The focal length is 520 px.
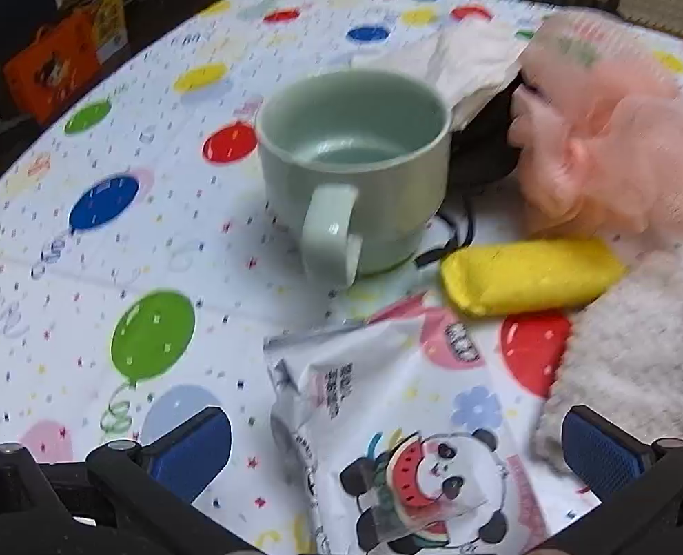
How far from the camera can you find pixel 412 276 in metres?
0.24

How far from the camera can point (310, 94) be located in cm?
24.3

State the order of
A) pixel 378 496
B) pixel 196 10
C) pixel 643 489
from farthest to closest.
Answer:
pixel 196 10, pixel 378 496, pixel 643 489

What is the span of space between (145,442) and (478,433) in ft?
0.44

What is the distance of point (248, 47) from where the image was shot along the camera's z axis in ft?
1.41

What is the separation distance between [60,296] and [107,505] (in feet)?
0.68

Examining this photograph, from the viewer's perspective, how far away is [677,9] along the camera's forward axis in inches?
53.00

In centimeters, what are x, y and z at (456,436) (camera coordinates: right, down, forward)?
(3.6, 5.1, 15.7)

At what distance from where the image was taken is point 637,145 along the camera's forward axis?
0.610ft

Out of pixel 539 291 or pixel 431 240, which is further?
pixel 431 240

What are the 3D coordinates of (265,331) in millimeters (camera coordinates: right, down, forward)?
(-34, 24, 231)

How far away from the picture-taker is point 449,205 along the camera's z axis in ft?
0.91

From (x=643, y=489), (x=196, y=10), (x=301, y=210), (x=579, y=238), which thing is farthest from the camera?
(x=196, y=10)

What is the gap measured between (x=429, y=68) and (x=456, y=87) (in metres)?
0.03

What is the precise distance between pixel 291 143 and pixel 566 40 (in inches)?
5.61

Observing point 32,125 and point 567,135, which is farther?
point 32,125

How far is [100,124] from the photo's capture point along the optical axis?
1.195 ft

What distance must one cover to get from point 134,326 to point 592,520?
22.2 cm

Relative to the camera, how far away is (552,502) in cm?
16.9

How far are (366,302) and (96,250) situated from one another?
0.16 m

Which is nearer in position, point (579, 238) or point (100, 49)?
point (579, 238)

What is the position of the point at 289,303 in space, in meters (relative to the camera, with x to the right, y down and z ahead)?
(-0.024, 0.012, 0.240)

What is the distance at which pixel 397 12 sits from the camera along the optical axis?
0.47 metres
